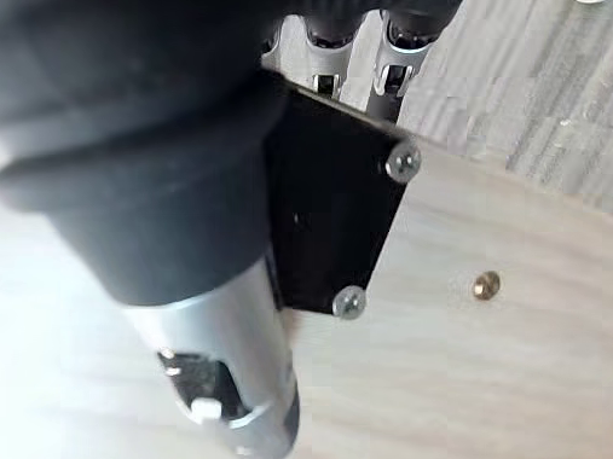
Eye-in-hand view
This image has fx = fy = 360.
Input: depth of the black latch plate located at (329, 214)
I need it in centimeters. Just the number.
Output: 8.8
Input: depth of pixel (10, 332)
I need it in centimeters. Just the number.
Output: 7.7
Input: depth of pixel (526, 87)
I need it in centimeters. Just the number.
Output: 92.6
